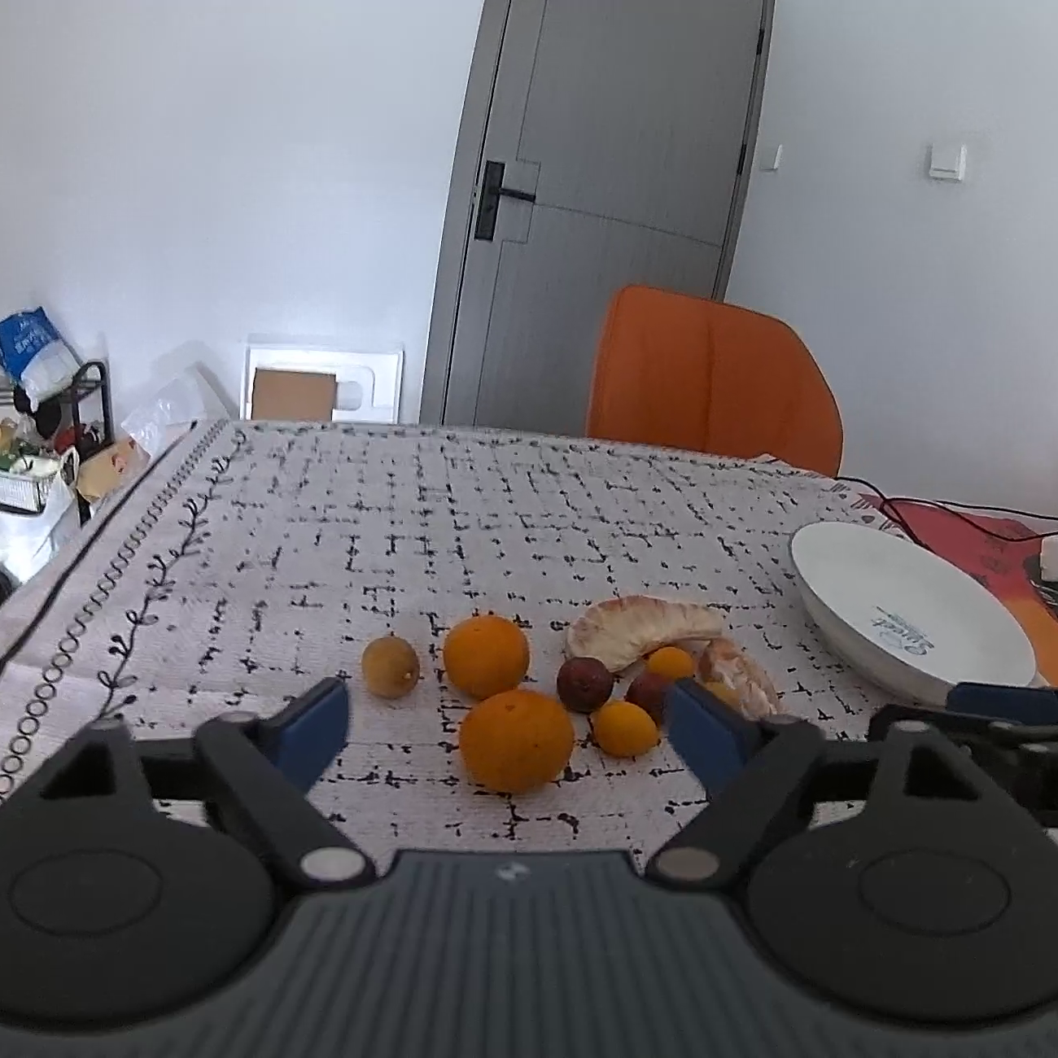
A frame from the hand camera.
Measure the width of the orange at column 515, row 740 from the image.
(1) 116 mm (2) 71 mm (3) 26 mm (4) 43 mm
(4) 43 mm

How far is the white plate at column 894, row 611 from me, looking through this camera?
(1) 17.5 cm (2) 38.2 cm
(2) 38.2 cm

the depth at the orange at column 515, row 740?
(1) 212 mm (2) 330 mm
(1) 212 mm

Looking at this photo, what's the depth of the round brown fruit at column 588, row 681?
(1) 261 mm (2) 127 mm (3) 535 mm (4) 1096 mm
(1) 261 mm

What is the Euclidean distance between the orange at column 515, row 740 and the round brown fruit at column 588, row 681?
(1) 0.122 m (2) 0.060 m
(2) 0.060 m

